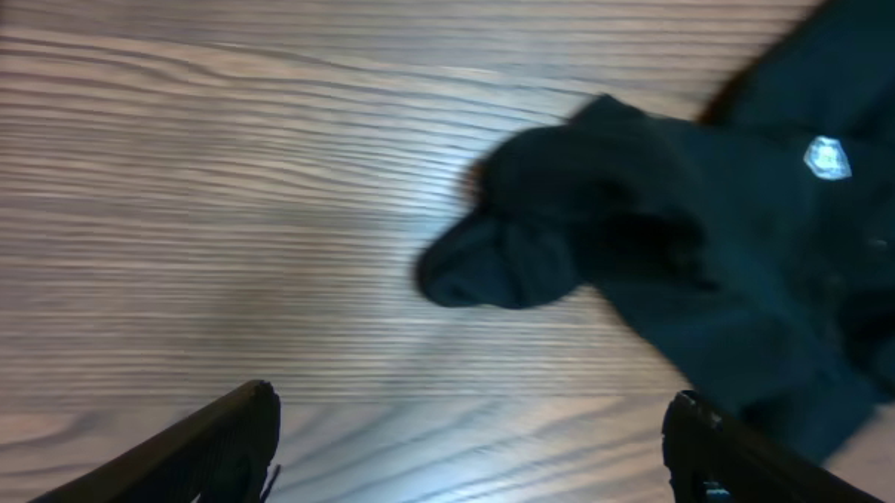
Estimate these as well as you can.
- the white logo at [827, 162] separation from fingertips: 25.6 centimeters.
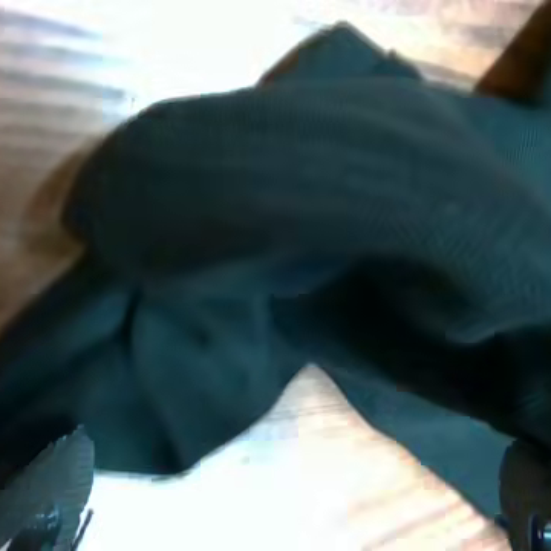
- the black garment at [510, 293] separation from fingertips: 5.1 centimeters.
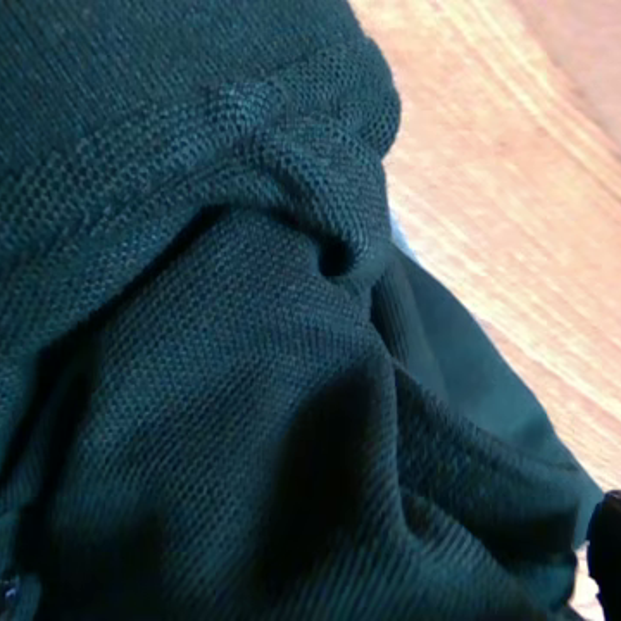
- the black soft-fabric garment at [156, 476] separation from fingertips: 2.9 centimeters.
